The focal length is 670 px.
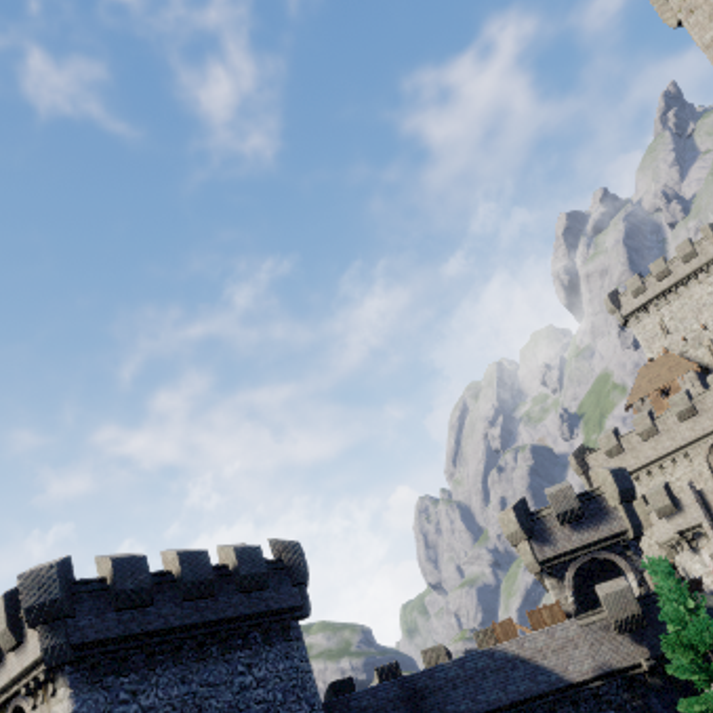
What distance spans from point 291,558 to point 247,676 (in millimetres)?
5291

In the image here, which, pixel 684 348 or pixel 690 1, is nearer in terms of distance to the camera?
pixel 690 1

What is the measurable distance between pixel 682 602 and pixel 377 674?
16730 millimetres

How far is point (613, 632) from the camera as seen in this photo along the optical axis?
2802cm

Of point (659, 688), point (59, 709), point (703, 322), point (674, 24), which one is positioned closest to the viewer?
point (59, 709)

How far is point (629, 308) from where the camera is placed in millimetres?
65901

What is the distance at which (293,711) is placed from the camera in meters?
24.5

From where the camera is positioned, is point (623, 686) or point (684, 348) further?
point (684, 348)

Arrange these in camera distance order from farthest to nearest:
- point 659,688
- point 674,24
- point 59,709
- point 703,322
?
point 703,322, point 659,688, point 674,24, point 59,709

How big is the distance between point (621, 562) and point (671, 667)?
30.9ft

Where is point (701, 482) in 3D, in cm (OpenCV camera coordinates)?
(2484, 942, 4769)

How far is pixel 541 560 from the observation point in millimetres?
33910

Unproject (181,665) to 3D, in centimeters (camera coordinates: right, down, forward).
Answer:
(-632, 1127, 2285)

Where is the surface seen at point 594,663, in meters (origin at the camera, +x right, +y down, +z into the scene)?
(10.40, 13.53, 27.69)

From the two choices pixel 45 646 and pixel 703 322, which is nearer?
pixel 45 646

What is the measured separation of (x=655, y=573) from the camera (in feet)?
81.0

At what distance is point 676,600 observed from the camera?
24.2 meters

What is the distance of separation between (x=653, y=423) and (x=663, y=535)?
852 centimetres

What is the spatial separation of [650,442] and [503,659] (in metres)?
27.5

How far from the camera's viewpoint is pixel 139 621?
22.4 metres

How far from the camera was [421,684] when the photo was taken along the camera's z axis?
2948 centimetres

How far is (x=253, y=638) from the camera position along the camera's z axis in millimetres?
25287

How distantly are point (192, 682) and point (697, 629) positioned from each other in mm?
18223
